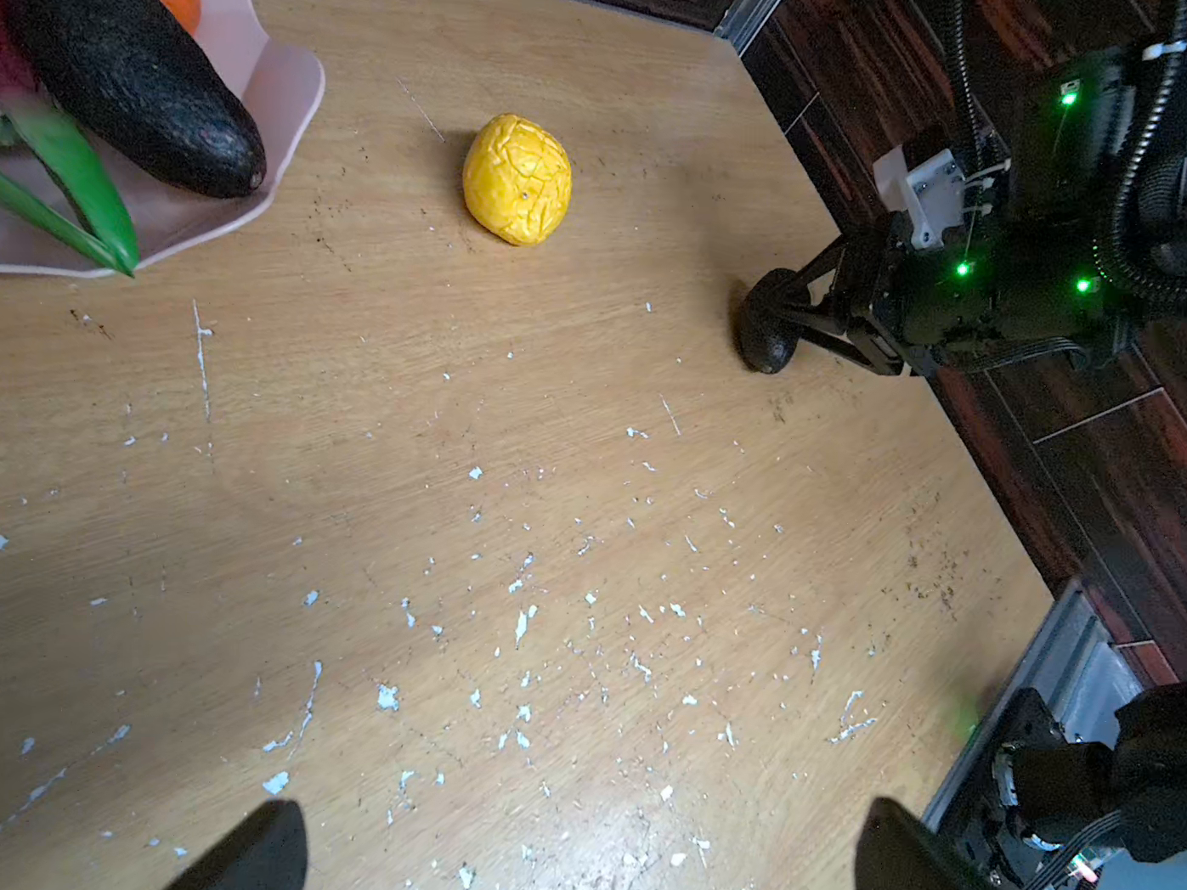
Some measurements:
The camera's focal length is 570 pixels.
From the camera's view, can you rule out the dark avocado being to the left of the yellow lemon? No.
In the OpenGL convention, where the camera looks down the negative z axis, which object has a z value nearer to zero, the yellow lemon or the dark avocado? The dark avocado.
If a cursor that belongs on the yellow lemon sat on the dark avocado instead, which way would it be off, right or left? Left.
